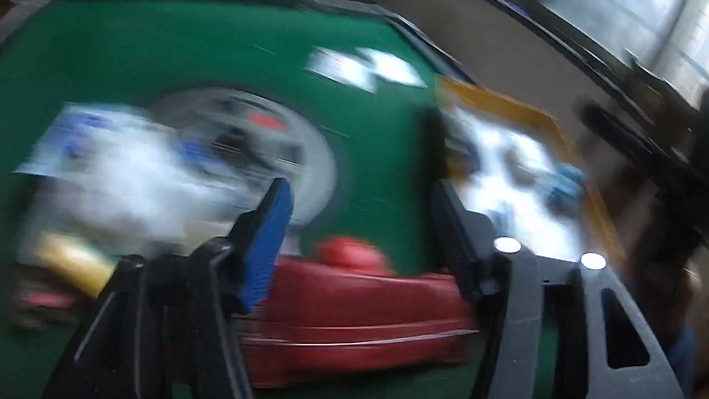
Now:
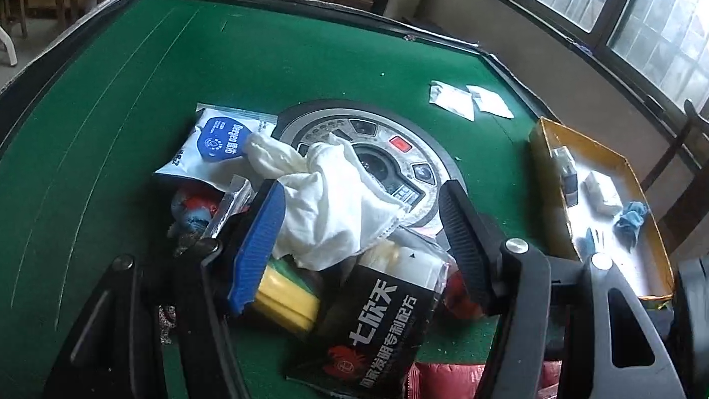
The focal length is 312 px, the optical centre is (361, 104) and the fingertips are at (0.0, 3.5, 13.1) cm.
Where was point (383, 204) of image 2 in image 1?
[208, 190]
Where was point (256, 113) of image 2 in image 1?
[121, 106]
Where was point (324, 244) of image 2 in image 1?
[134, 231]
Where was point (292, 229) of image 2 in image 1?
[95, 216]
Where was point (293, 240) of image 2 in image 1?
[98, 226]
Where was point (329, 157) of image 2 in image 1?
[143, 147]
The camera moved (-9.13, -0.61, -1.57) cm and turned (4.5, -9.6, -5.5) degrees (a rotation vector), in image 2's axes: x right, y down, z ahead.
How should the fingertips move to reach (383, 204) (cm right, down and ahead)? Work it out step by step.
Same point in image 1: (208, 190)
Lens distortion: too large to triangulate
Depth by eye ≈ 19.9 cm
Right of the camera ≈ 1.5 cm
Down from the camera ≈ 6.6 cm
From the fingertips = (right, down, depth) − fingertips = (1.5, 6.6, 19.9) − (0.0, 3.5, 13.1) = (1.5, 3.1, 6.8) cm
Would the fingertips close on that exact spot? no
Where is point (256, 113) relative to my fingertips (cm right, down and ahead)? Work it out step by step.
Same point in image 1: (121, 106)
Lens distortion: too large to triangulate
Depth by eye ≈ 30.9 cm
Right of the camera ≈ -10.8 cm
Down from the camera ≈ 0.9 cm
From the fingertips = (right, down, depth) − fingertips = (-10.8, 0.9, 30.9) − (0.0, 3.5, 13.1) = (-10.8, -2.6, 17.8) cm
Would the fingertips close on that exact spot? no
